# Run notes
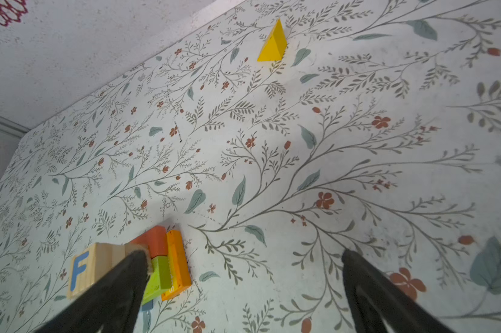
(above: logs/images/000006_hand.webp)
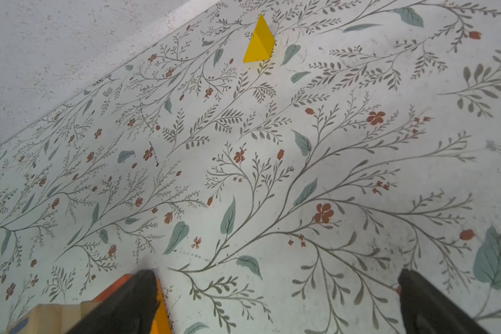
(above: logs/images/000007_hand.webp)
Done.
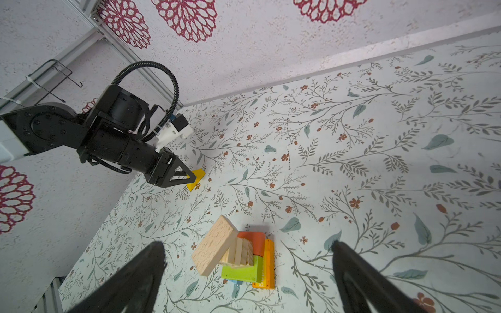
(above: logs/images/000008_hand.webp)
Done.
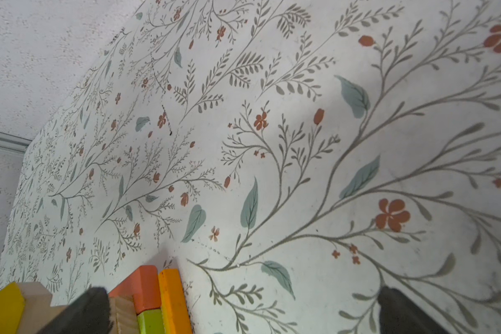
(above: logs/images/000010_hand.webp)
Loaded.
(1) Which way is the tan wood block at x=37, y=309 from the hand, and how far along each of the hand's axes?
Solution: 11.6 cm to the left / 6.1 cm down / 4.2 cm forward
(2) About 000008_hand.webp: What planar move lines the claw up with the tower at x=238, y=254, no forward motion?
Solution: 1.2 cm to the left / 12.2 cm down
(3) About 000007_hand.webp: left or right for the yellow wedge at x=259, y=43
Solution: left
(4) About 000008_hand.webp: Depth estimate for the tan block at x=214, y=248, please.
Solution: 20.5 cm
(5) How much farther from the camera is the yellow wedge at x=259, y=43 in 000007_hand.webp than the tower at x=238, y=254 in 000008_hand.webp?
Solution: 7.5 cm
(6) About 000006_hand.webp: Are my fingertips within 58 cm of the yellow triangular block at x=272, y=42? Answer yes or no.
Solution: yes
